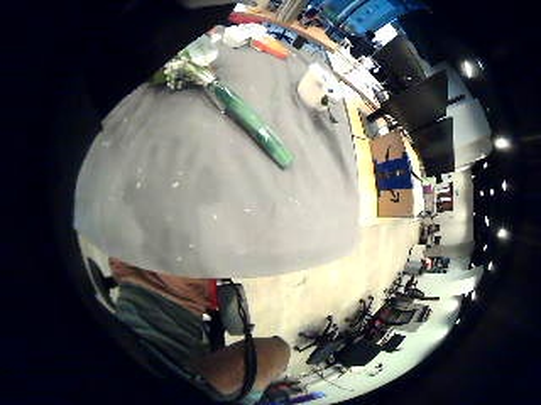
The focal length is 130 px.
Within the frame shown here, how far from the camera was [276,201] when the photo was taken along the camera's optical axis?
26.0 centimetres

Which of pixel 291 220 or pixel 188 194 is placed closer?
pixel 188 194

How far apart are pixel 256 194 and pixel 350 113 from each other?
2.029 ft

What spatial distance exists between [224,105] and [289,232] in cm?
29.8

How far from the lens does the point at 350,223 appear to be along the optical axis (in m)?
0.337

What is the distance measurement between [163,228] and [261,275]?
202 millimetres

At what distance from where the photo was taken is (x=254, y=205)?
243 mm

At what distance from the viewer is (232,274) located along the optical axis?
205 mm

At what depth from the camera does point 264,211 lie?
248mm

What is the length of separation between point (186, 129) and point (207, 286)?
1.516 feet

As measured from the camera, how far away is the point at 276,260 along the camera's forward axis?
24.0cm

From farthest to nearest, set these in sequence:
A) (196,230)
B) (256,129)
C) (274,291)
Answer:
(274,291) → (256,129) → (196,230)

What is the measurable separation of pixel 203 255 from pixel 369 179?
0.633 metres

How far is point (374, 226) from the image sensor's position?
154.8 centimetres

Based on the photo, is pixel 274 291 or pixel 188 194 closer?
pixel 188 194

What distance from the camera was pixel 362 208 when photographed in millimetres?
444

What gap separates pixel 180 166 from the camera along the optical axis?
0.659ft

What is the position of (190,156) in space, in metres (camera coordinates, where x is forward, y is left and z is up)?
(0.211, 0.151, 0.052)

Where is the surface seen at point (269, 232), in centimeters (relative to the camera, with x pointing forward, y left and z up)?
(24.5, 0.7, -9.3)

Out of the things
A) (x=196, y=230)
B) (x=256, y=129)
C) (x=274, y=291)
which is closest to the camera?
(x=196, y=230)

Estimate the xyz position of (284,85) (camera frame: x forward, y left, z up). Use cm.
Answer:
(32.6, -3.5, 29.5)

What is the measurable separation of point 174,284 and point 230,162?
383 mm

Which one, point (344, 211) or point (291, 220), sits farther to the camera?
point (344, 211)
